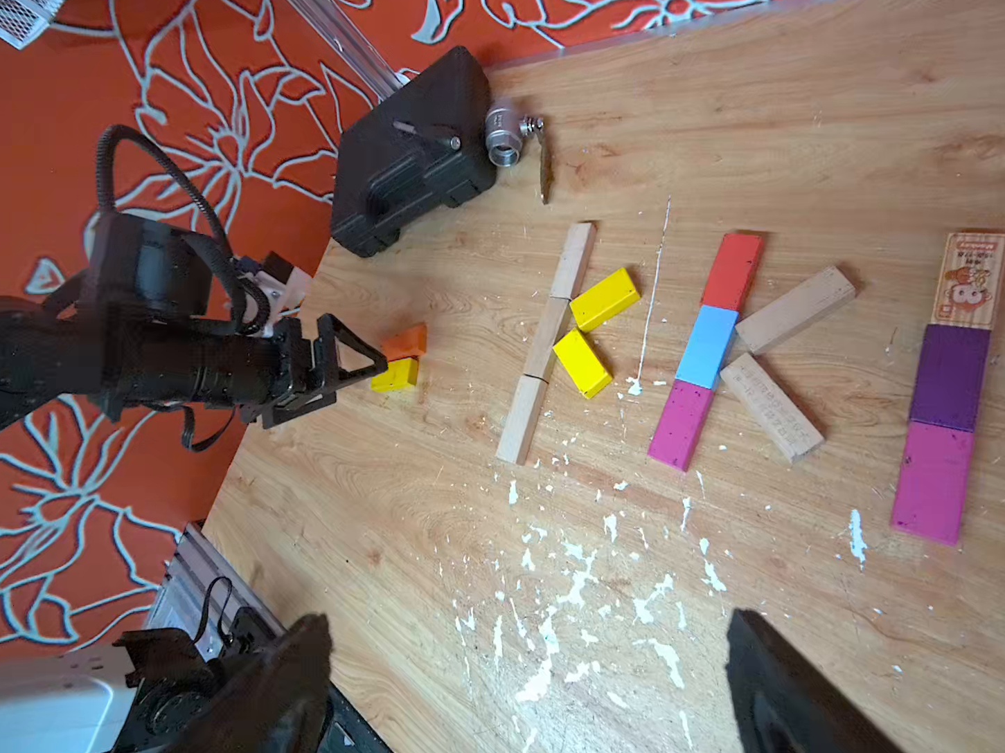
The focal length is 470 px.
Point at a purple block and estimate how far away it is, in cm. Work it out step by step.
Location: (952, 364)
Opposite edges: (941, 426), (958, 327)
Apparent size = √((958 − 941)² + (426 − 327)²) = 100 px
True size ≈ 5.9 cm
Depth = focal length × true size / apparent size = 470 × 5.9 / 100 = 27.7 cm
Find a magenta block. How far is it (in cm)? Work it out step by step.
Location: (938, 450)
Opposite edges: (923, 536), (944, 428)
Apparent size = √((944 − 923)² + (536 − 428)²) = 110 px
True size ≈ 6.0 cm
Depth = focal length × true size / apparent size = 470 × 6.0 / 110 = 25.6 cm
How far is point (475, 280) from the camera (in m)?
0.54
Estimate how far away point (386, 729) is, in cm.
41.6
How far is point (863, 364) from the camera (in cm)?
31.6
